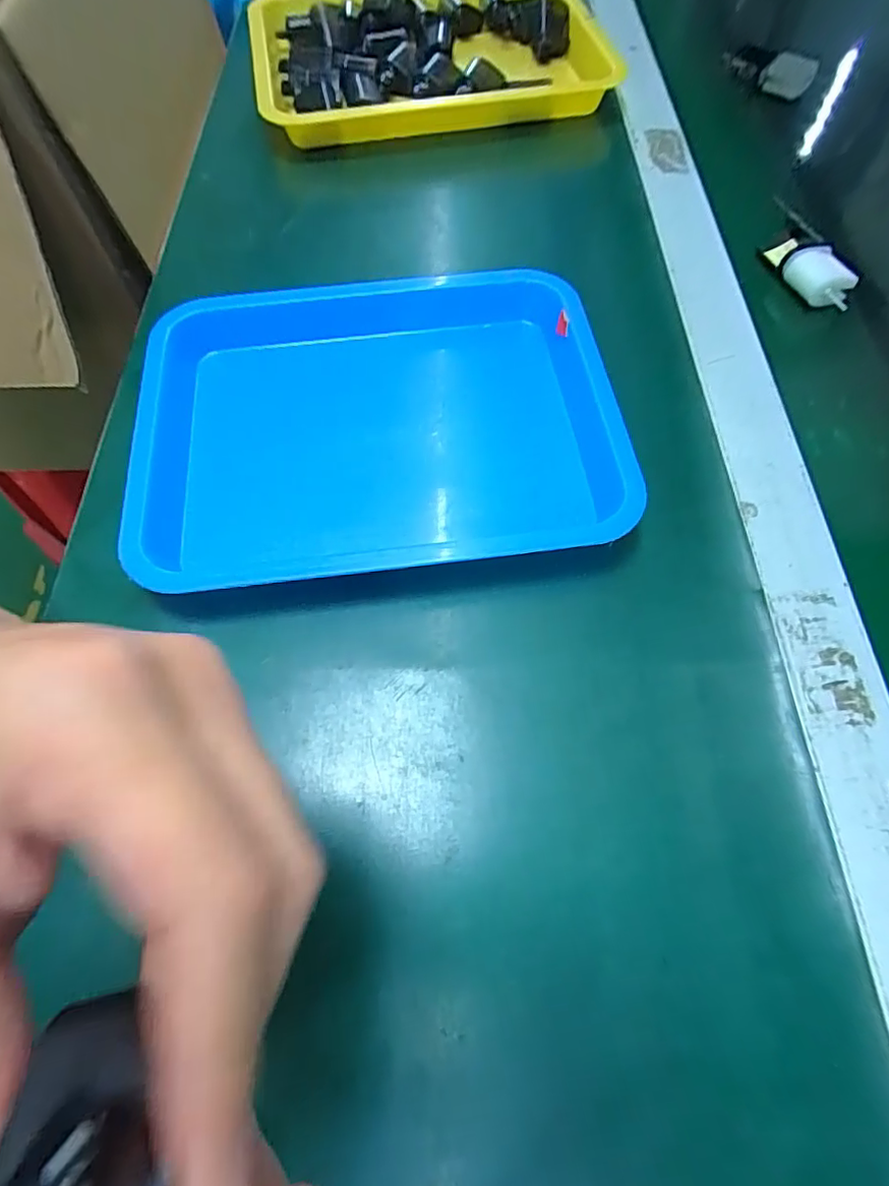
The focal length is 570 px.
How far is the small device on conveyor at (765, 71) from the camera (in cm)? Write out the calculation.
Endpoints: (724, 55), (812, 84)
Actual span ≈ 9.3 cm
Apparent span = √((812 - 724)² + (84 - 55)²) = 93 px
Depth = focal length × actual span / apparent span = 570 × 9.3 / 93 = 57.0 cm
